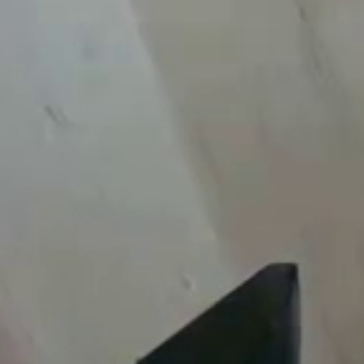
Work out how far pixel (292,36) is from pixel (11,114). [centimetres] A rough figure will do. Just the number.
5
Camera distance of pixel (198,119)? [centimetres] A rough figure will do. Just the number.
14
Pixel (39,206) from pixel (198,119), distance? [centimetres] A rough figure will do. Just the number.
3
